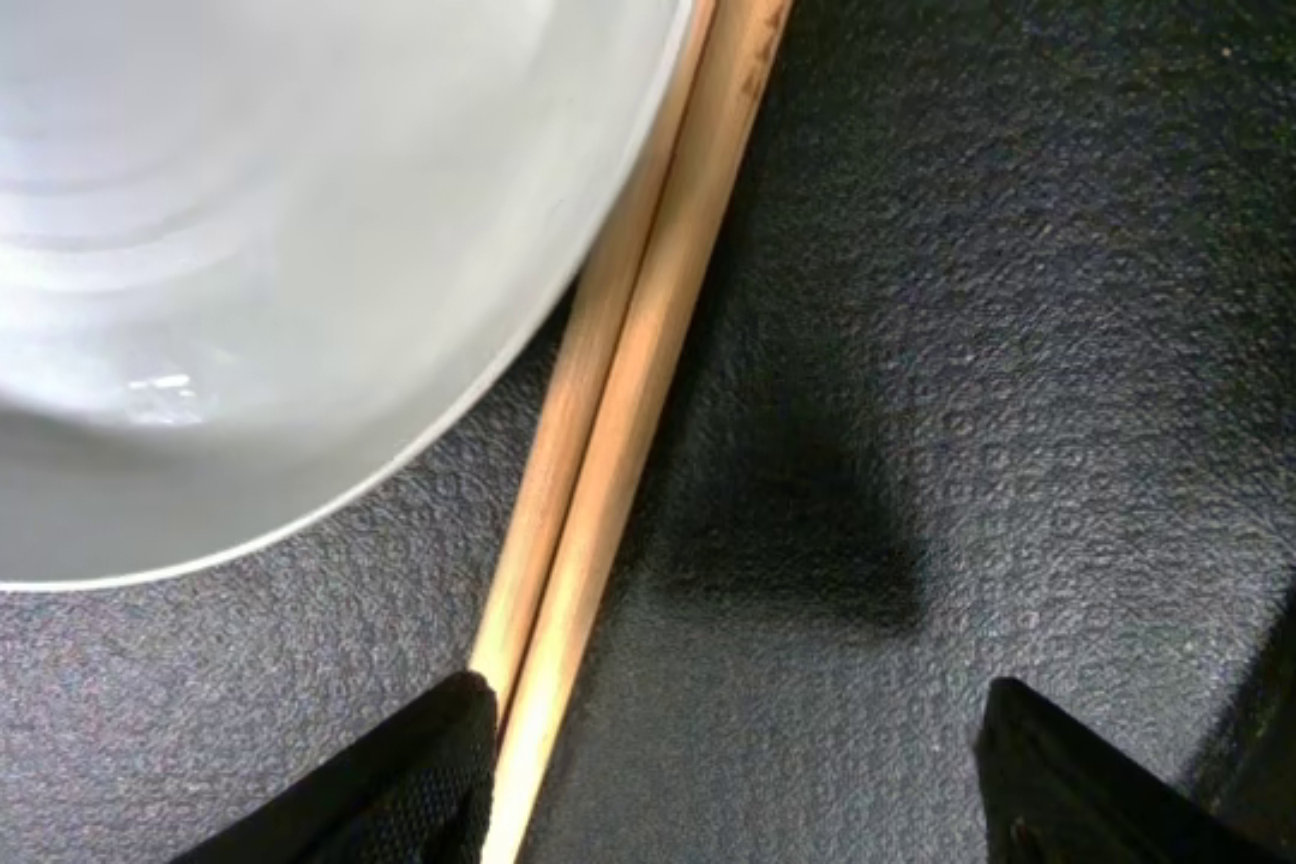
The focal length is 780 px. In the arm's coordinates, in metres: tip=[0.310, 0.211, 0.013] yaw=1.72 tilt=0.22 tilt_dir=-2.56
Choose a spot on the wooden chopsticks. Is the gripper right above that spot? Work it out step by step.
Wooden chopsticks: pixel (622, 454)
Where the gripper would land: (745, 630)
Error right in the image ≈ -0.016 m
Error up in the image ≈ 0.028 m
Image right, in the arm's axes = (cos(yaw), sin(yaw)) = (cos(1.72), sin(1.72)) = (-0.149, 0.989)
Image up, in the arm's axes = (-sin(yaw), cos(yaw)) = (-0.989, -0.149)
Move = error right × image right + error up × image up = -0.016 × (-0.149, 0.989) + 0.028 × (-0.989, -0.149) = (-0.025, -0.020) m
Target = tip + move = (0.310, 0.211) + (-0.025, -0.020) = (0.285, 0.191) m
Distance to move = √((-0.025)² + (-0.020)²) = 0.032 m
Lined up (within 0.02 m)? 0.032 ≥ 0.02, so no
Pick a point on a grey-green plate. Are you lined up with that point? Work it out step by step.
Grey-green plate: pixel (260, 238)
Where the gripper would land: (745, 630)
Error right in the image ≈ -0.067 m
Error up in the image ≈ 0.057 m
Image right, in the arm's axes = (cos(yaw), sin(yaw)) = (cos(1.72), sin(1.72)) = (-0.149, 0.989)
Image up, in the arm's axes = (-sin(yaw), cos(yaw)) = (-0.989, -0.149)
Move = error right × image right + error up × image up = -0.067 × (-0.149, 0.989) + 0.057 × (-0.989, -0.149) = (-0.046, -0.075) m
Target = tip + move = (0.310, 0.211) + (-0.046, -0.075) = (0.264, 0.136) m
Distance to move = √((-0.046)² + (-0.075)²) = 0.088 m
Lined up (within 0.02 m)? 0.088 ≥ 0.02, so no
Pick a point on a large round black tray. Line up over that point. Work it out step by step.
Large round black tray: pixel (1076, 363)
Where the gripper would land: (745, 630)
Error right in the image ≈ 0.044 m
Error up in the image ≈ 0.041 m
Image right, in the arm's axes = (cos(yaw), sin(yaw)) = (cos(1.72), sin(1.72)) = (-0.149, 0.989)
Image up, in the arm's axes = (-sin(yaw), cos(yaw)) = (-0.989, -0.149)
Move = error right × image right + error up × image up = 0.044 × (-0.149, 0.989) + 0.041 × (-0.989, -0.149) = (-0.047, 0.037) m
Target = tip + move = (0.310, 0.211) + (-0.047, 0.037) = (0.263, 0.248) m
Distance to move = √((-0.047)² + 0.037²) = 0.060 m
Lined up already (within 0.02 m)? 0.060 ≥ 0.02, so no
